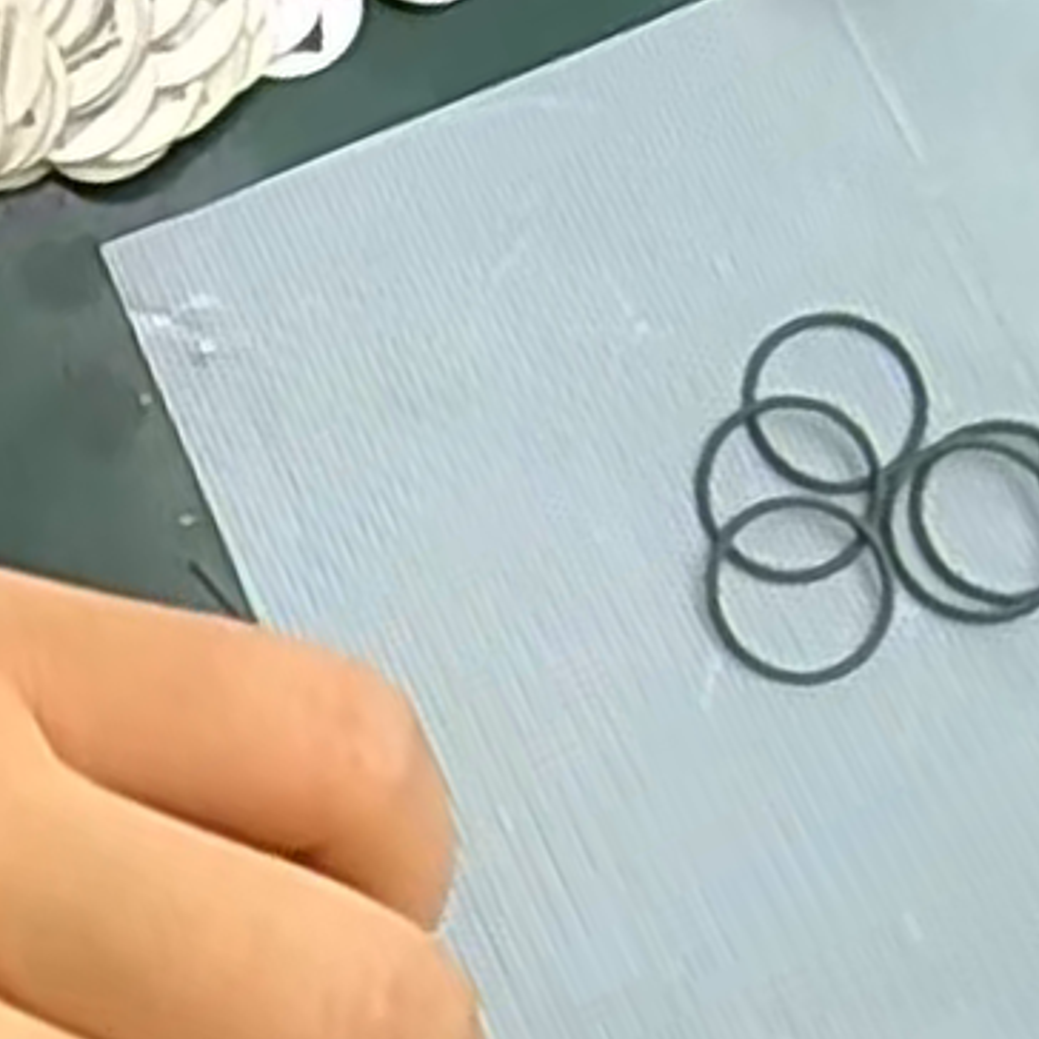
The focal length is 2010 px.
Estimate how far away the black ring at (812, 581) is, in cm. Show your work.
Endpoints: (703, 593), (897, 593)
Actual size ≈ 2.1 cm
Apparent size = 897 − 703 = 194 px
Depth = focal length × actual size ÷ apparent size = 2010 × 2.1 ÷ 194 = 21.8 cm
